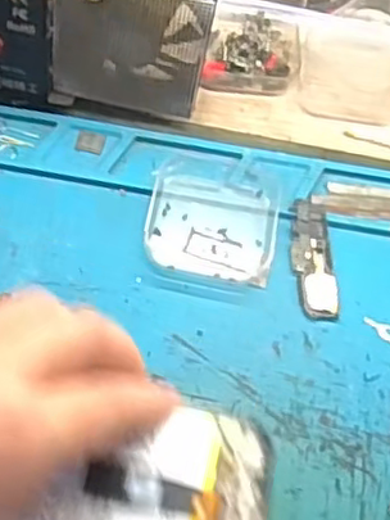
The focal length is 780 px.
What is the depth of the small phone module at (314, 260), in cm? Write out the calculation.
Edges: (301, 200), (322, 321)
Actual span ≈ 6.1 cm
Span in pixels = √((322 - 301)² + (321 - 200)²) = 123 px
Depth = focal length × actual span / span in pixels = 780 × 6.1 / 123 = 38.7 cm
